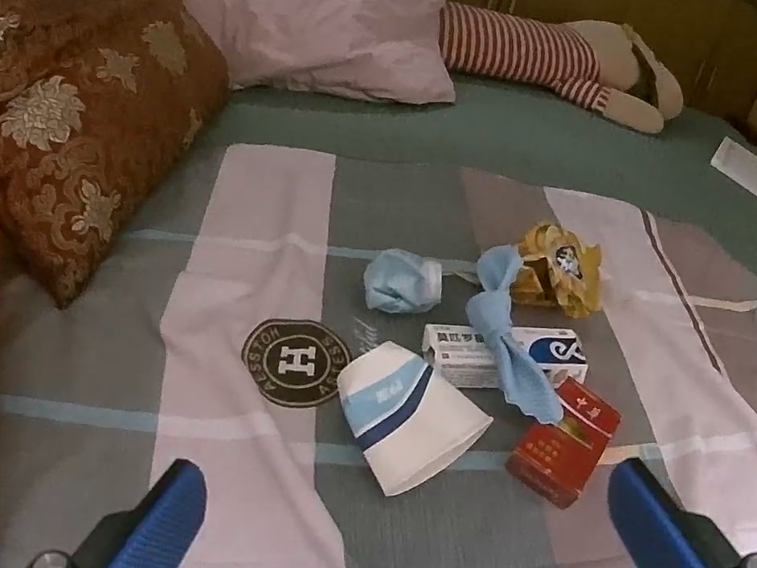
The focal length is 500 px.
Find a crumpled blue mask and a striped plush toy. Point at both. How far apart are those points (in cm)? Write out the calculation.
Crumpled blue mask: pixel (401, 283), depth: about 38.9 cm
Striped plush toy: pixel (546, 58), depth: about 93.3 cm
Gap in the image plane: about 63.1 cm
Depth gap = 93.3 - 38.9 = 54.4 cm
Distance = sqrt(gap in the image plane^2 + depth gap^2) = sqrt(63.1^2 + 54.4^2) = 83.3 cm
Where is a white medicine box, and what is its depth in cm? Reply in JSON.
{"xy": [464, 361], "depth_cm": 36.5}
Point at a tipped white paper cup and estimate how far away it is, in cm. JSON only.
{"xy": [405, 423], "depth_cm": 30.4}
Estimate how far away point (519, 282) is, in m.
0.412
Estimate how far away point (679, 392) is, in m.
0.417
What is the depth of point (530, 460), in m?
0.318
